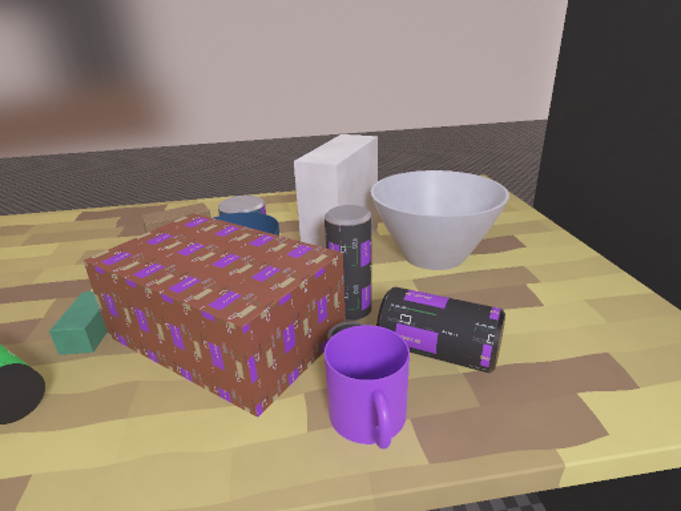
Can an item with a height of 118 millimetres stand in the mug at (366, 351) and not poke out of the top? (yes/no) No
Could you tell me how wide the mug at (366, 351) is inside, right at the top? 71 millimetres
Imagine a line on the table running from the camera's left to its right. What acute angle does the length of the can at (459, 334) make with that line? 25°
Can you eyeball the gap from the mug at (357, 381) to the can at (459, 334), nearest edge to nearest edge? 40 millimetres
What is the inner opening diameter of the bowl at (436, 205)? 185 millimetres
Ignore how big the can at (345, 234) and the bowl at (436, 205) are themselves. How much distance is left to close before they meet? 71 millimetres
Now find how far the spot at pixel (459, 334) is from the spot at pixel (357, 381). 132 millimetres
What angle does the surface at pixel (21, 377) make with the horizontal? 89°
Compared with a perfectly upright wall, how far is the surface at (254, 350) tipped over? 0°
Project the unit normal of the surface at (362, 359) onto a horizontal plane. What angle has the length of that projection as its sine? 90°
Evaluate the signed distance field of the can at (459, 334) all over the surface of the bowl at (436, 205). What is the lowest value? 108 millimetres
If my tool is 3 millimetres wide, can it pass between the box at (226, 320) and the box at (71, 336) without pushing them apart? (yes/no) Yes
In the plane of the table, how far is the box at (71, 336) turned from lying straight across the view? 87°
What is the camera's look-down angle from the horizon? 28°
